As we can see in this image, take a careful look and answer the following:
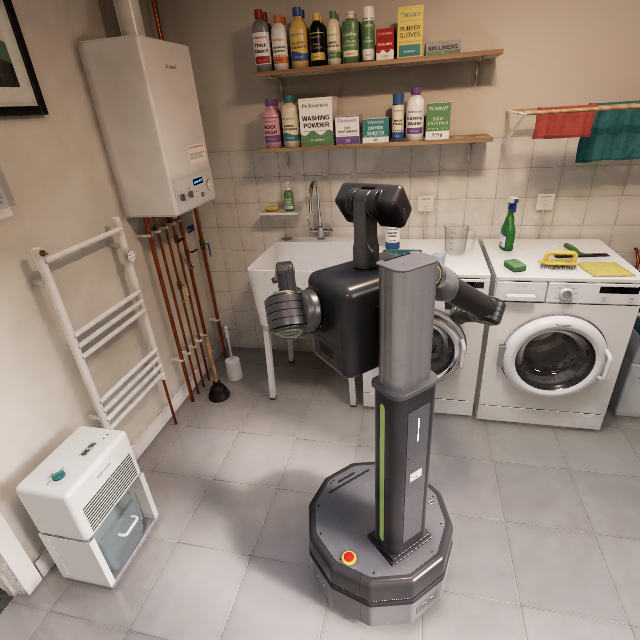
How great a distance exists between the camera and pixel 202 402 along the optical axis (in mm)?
2560

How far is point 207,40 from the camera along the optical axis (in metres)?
2.208

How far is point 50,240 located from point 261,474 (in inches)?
54.24

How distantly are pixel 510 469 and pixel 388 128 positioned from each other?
5.722 ft

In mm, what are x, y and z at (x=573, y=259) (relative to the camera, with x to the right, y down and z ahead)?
(1137, -271, 1851)

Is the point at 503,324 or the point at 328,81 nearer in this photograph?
the point at 503,324

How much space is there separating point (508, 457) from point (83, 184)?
2313 millimetres

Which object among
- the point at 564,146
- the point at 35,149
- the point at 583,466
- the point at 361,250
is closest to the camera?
the point at 361,250

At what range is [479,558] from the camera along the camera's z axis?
158.9 cm

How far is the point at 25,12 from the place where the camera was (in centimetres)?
146.9

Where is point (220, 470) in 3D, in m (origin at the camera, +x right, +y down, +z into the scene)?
(-0.498, 0.753, 2.064)

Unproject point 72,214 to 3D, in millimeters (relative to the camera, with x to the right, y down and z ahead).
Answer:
(-1024, -437, 1707)

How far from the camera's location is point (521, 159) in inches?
84.49

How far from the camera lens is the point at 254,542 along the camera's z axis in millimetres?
1708

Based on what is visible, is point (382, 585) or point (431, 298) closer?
point (431, 298)

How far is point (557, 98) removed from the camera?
1.994 m

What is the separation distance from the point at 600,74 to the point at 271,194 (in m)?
1.751

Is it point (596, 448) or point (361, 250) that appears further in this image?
point (596, 448)

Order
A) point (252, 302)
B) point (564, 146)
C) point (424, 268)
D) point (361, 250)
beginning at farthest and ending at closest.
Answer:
point (252, 302), point (564, 146), point (361, 250), point (424, 268)

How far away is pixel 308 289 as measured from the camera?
1088 millimetres

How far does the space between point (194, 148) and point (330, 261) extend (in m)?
0.963

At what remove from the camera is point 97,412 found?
1.791m

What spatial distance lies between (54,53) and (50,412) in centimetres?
139.9
